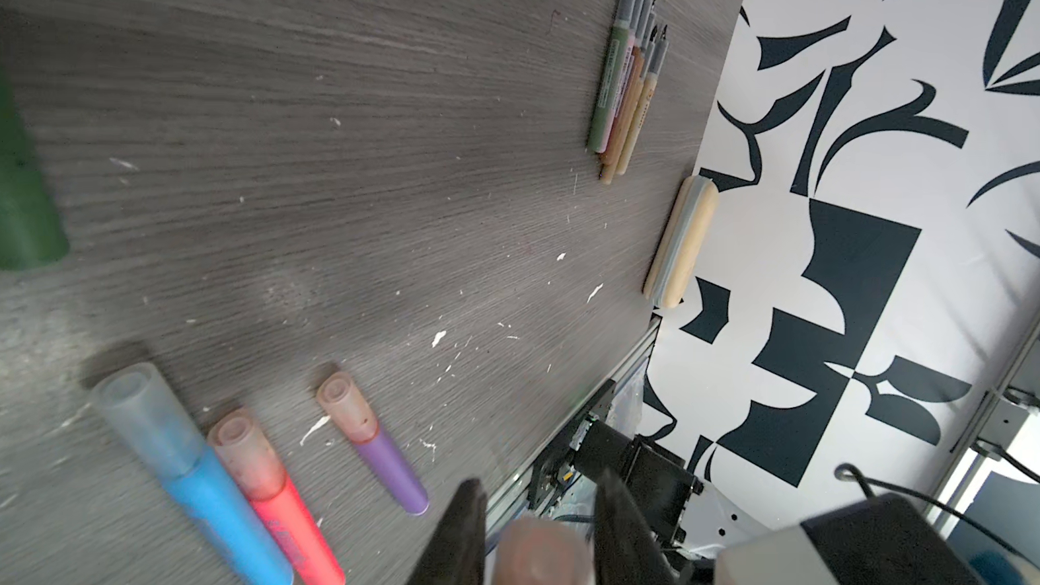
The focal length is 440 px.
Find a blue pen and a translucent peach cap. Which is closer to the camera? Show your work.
Blue pen: at (135, 399), depth ≈ 12.3 cm
Translucent peach cap: at (343, 402), depth ≈ 19.0 cm
Compare the depths: 12.3 < 19.0
Answer: blue pen
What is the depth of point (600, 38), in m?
0.303
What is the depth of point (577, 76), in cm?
29.4
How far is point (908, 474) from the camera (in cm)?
64.8
